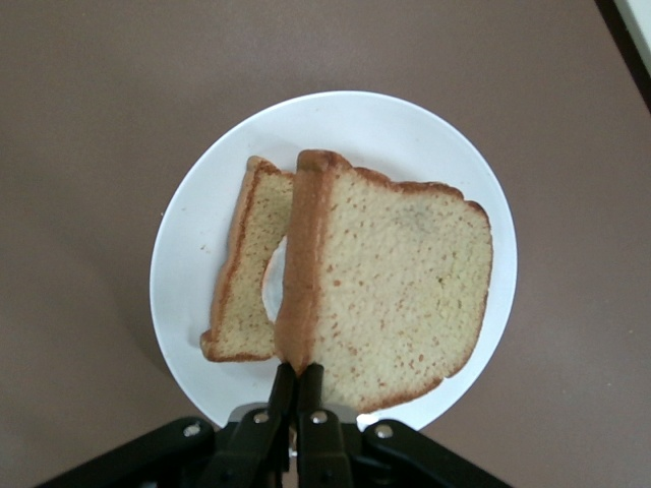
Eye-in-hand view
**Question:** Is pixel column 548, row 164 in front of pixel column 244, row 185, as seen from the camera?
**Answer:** No

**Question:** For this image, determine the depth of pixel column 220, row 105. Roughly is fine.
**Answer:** Roughly 23 cm

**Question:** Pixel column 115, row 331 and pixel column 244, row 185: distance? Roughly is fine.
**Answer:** Roughly 13 cm

